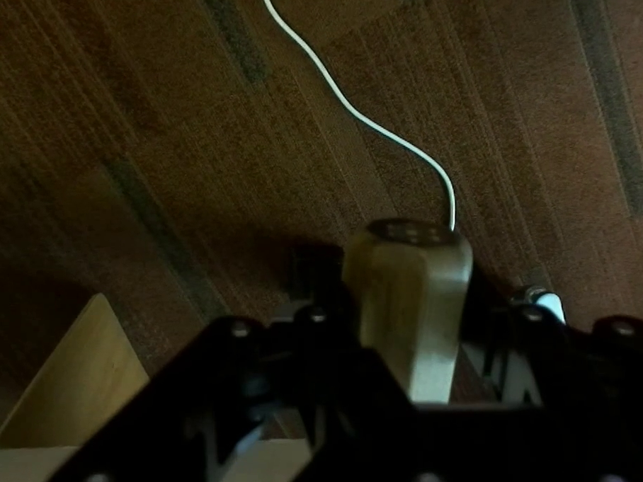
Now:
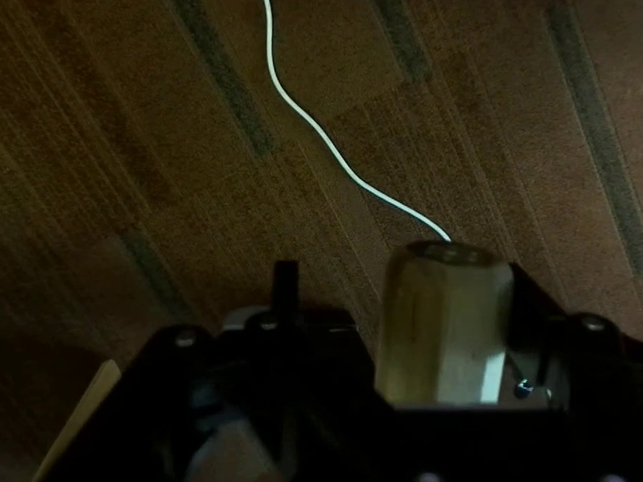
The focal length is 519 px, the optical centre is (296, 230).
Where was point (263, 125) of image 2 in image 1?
[254, 50]
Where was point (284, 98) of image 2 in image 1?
[276, 21]
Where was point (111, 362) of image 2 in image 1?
[100, 295]
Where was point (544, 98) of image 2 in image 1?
[549, 25]
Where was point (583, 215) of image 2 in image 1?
[582, 151]
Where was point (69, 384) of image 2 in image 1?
[59, 318]
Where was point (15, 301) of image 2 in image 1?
[1, 233]
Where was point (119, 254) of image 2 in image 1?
[106, 185]
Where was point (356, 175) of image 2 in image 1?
[351, 105]
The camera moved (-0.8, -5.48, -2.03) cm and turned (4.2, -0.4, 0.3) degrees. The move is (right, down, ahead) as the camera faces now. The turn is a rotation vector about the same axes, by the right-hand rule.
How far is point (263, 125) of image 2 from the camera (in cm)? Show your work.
In image 1: (254, 50)
Lens distortion: small
Corrected for the turn = (254, 50) rotated by (-4.2, 0.4, -0.3) degrees = (258, 92)
Shift in y = 92 - 125 = -33 px
Pixels from centre = 92 - 230 = -138 px
Depth = (focal length * move down - pixels from centre * move ahead) / shift = (519 * (-5.48) - (-138) * (-2.03)) / (-33) = (-2844.12 - 280.14) / (-33) = -3124.26 / (-33) = 94.7 cm
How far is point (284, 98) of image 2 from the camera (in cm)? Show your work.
In image 1: (276, 21)
Lens distortion: small
Corrected for the turn = (276, 21) rotated by (-4.2, 0.4, -0.3) degrees = (279, 64)
Shift in y = 64 - 98 = -34 px
Pixels from centre = 64 - 230 = -166 px
Depth = (focal length * move down - pixels from centre * move ahead) / shift = (519 * (-5.48) - (-166) * (-2.03)) / (-34) = (-2844.12 - 336.98) / (-34) = -3181.1 / (-34) = 93.6 cm
